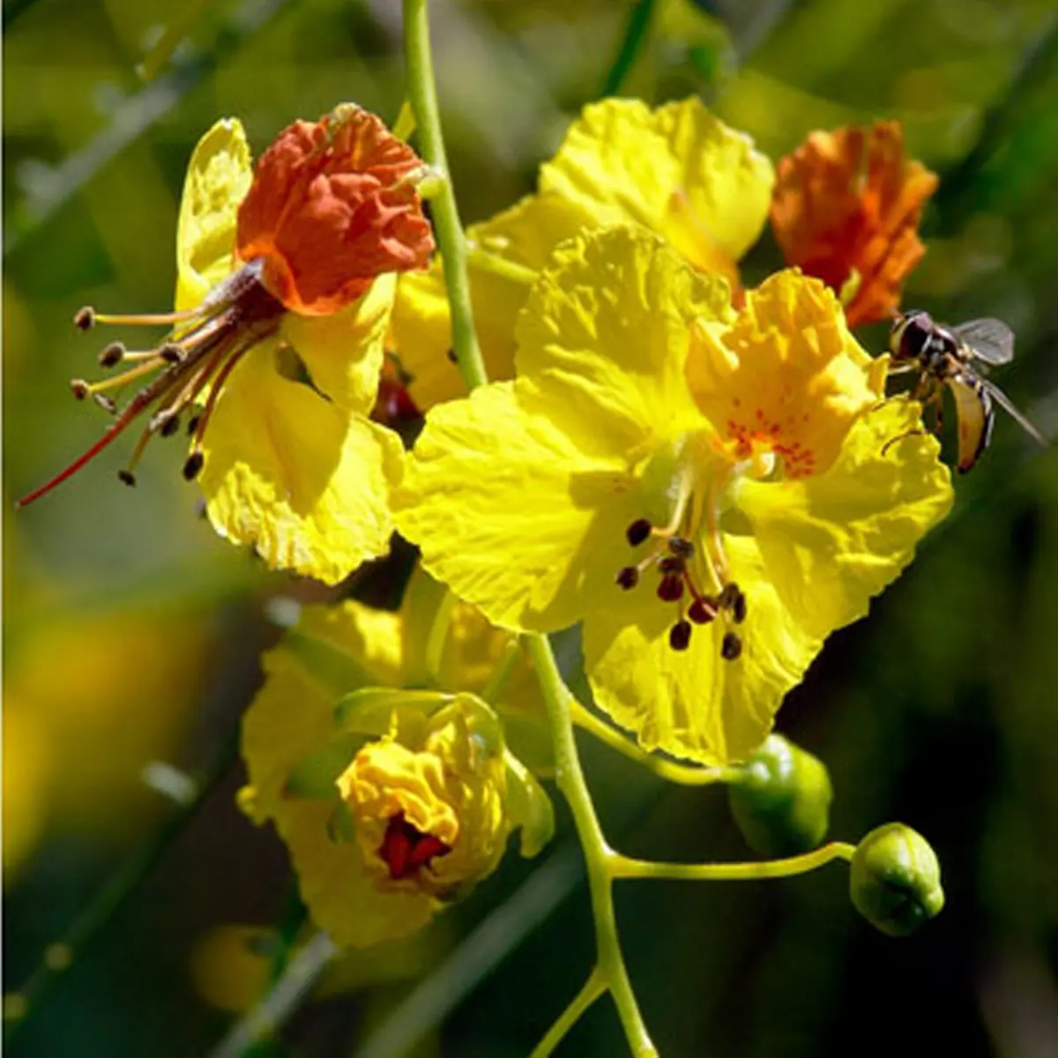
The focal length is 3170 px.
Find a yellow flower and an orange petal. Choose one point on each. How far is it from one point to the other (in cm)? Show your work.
Yellow flower: pixel (674, 486), depth: about 15.3 cm
Orange petal: pixel (333, 211), depth: about 14.8 cm
Gap in the image plane: about 2.1 cm
Depth gap = 15.3 - 14.8 = 0.5 cm
Straight-line distance = sqrt(gap in the image plane^2 + depth gap^2) = sqrt(2.1^2 + 0.5^2) = 2.2 cm
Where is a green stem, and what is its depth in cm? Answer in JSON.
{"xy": [733, 868], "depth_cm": 15.3}
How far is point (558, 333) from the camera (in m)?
0.151
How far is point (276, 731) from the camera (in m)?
0.170
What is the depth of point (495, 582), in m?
0.149
